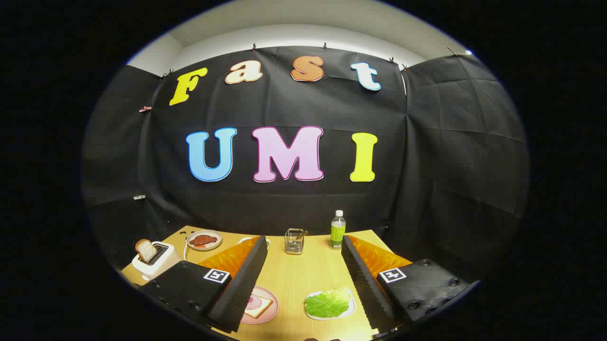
Does the spot at pixel (262, 181) fall at a range of less than 16 inches from the camera? Write 1 for yes and 0 for no.
=> 0
Could you estimate how far the tabletop at (308, 270) is from the camera? Use inches.
=> About 18.3 inches.
Compared with the round dish at (204, 240), is the spot at pixel (358, 85) farther from the camera? Write 1 for yes and 0 for no.
=> 1
distance camera the green bottle at (337, 230)
Use inches.
=> About 23.1 inches.
Between the round dish at (204, 240) and the spot at pixel (358, 85), what's the distance? Use inches.
=> About 52.7 inches.
Estimate the depth separation of the spot at pixel (372, 216) relative to the small metal rack at (295, 241). Use inches.
=> About 11.6 inches.
Estimate the camera's range to the spot at pixel (323, 211). Use inches.
=> About 32.4 inches.
How far off is the spot at pixel (376, 100) from whoever took this picture? Use inches.
=> About 31.6 inches.
